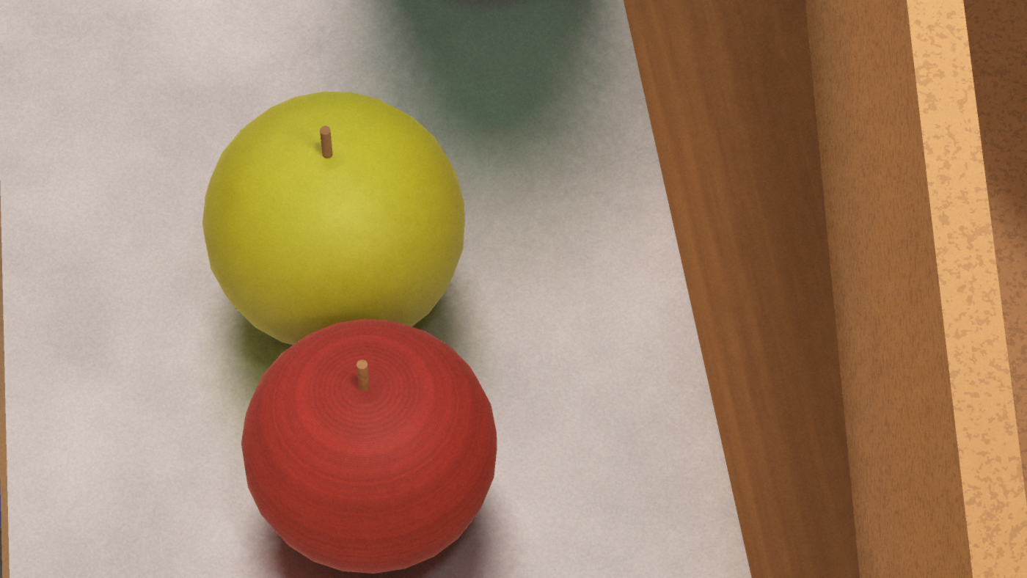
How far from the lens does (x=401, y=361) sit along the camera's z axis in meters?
0.772

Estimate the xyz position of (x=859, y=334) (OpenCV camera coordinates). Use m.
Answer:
(0.082, 0.011, 0.786)

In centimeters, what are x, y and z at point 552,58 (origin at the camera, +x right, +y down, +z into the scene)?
(1.0, -6.1, 88.4)

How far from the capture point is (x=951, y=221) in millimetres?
652

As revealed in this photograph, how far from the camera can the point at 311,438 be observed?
764mm

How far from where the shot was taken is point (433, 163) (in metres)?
0.807

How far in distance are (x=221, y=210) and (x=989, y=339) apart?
23.3 cm

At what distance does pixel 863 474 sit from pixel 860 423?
0.041ft

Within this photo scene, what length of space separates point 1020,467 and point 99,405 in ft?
0.936

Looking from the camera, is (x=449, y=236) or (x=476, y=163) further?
(x=476, y=163)

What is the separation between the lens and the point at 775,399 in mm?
828

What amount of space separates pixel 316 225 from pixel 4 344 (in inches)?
3.90

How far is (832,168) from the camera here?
0.836 metres

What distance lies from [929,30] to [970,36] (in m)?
0.209

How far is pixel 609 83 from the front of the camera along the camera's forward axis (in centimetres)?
87.9

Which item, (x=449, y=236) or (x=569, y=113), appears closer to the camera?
(x=449, y=236)

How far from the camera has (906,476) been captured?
0.705 m

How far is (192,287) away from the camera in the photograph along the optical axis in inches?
33.34

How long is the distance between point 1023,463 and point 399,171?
0.169m

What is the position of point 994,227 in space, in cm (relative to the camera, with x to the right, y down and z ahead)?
(12.3, -1.6, 85.0)
